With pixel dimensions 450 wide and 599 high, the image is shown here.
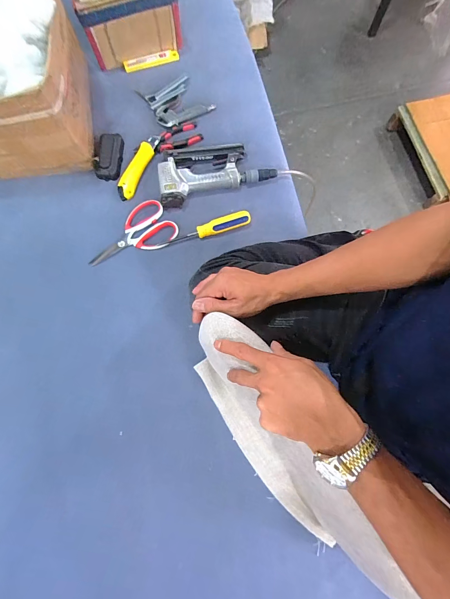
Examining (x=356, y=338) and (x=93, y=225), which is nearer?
(x=356, y=338)

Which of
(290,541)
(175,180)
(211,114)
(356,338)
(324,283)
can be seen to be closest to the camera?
(324,283)

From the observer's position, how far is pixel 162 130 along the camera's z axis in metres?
0.685

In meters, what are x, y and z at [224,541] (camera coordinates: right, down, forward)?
(-0.002, 0.423, 0.516)

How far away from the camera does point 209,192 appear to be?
0.638m

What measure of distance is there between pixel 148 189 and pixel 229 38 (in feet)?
1.552

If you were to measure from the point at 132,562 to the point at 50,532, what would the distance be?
153 mm

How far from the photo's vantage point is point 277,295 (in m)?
0.417

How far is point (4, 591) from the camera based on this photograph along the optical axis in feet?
1.567

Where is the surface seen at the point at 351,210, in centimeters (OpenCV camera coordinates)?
(64.2, -45.3, 150.6)

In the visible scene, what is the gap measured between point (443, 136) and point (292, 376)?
173.5cm

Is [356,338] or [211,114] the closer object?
[356,338]

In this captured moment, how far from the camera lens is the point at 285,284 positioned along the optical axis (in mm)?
409

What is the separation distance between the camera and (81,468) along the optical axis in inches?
21.40

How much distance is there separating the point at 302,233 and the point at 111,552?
697mm

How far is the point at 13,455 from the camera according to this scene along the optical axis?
1.796 feet

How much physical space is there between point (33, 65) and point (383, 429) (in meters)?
0.768

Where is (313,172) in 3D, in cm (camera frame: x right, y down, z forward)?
(46.8, -67.4, 157.1)

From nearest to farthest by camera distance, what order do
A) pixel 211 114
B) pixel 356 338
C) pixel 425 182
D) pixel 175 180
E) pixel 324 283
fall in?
pixel 324 283, pixel 356 338, pixel 175 180, pixel 211 114, pixel 425 182

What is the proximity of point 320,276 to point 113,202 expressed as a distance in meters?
0.483

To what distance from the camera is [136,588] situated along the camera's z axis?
490 millimetres

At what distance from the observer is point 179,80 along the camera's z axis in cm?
71.0
